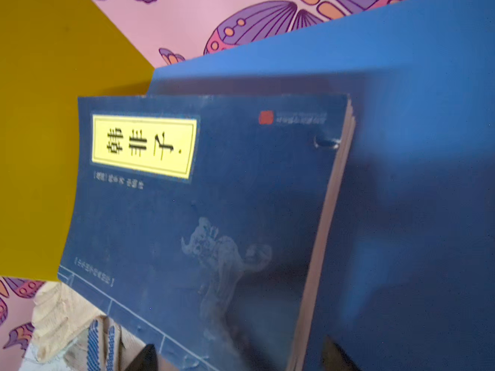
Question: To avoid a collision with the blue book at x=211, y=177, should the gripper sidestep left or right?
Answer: right

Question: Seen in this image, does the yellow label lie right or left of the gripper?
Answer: left

